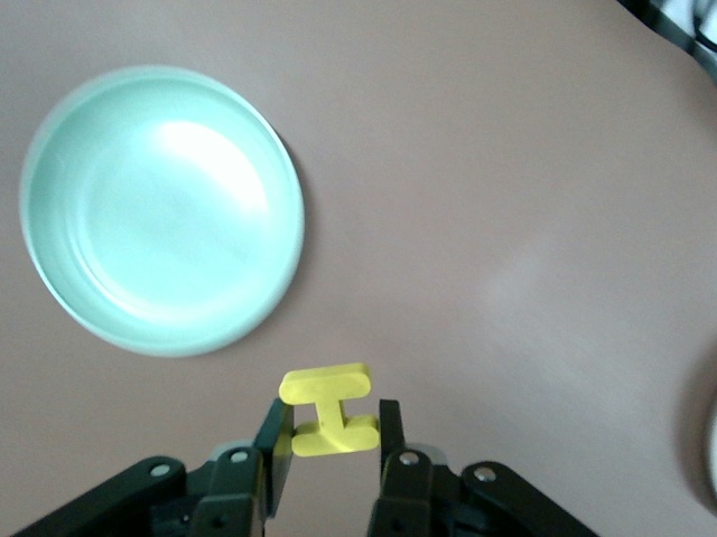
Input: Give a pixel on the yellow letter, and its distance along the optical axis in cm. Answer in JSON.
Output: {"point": [327, 411], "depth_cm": 15.2}
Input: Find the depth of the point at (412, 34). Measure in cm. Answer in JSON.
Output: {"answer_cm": 31.8}
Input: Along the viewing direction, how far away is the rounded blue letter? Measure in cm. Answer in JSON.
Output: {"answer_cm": null}
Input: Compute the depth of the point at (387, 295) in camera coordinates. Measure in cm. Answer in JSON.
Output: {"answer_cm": 33.6}
